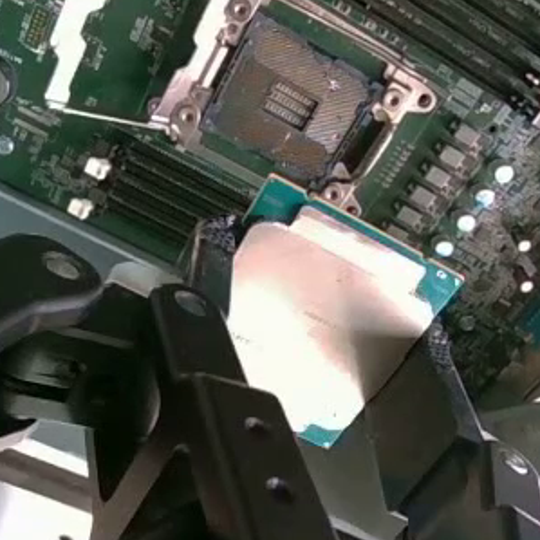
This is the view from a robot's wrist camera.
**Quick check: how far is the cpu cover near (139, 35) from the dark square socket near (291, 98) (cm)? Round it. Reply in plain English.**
Straight-line distance, the cpu cover near (139, 35) to the dark square socket near (291, 98): 6 centimetres.

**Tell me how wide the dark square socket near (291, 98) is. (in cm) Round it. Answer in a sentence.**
The dark square socket near (291, 98) is roughly 6 centimetres across.

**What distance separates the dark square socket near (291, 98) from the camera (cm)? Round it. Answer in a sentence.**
Looking through the camera, the dark square socket near (291, 98) is about 29 centimetres away.

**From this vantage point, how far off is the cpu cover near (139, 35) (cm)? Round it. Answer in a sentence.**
The cpu cover near (139, 35) is at a depth of 28 centimetres.

